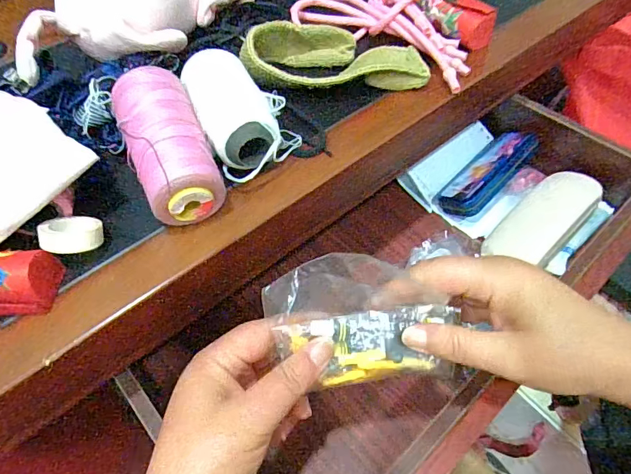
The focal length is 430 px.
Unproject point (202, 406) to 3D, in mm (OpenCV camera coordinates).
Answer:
(-61, 91, 230)

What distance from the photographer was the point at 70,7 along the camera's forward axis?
13.99 inches

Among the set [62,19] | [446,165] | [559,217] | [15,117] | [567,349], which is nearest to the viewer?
[567,349]

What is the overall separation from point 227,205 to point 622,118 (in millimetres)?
572

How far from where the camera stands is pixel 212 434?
22.0 centimetres

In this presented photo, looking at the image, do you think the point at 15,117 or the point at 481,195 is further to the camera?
the point at 481,195

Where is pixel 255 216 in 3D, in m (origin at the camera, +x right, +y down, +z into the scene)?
(-0.042, -0.015, 0.304)

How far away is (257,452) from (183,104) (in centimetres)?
23.2

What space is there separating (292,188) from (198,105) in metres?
0.09

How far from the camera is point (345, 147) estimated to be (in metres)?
0.34

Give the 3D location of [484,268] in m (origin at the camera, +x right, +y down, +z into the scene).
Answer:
(0.096, 0.018, 0.245)

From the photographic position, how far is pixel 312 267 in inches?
10.18

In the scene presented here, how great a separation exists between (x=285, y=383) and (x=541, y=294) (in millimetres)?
148

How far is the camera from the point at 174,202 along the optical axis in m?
0.27

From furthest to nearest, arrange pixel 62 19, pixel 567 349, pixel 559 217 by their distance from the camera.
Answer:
pixel 559 217
pixel 62 19
pixel 567 349

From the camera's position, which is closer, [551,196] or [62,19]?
[62,19]

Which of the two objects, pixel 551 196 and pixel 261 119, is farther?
pixel 551 196

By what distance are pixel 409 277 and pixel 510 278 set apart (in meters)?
0.06

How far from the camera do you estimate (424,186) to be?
51.6 cm

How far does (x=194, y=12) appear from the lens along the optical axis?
39.4 centimetres

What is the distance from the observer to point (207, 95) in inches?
12.59

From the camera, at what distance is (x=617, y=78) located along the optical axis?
0.55 m

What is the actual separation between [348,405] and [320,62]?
0.32 meters
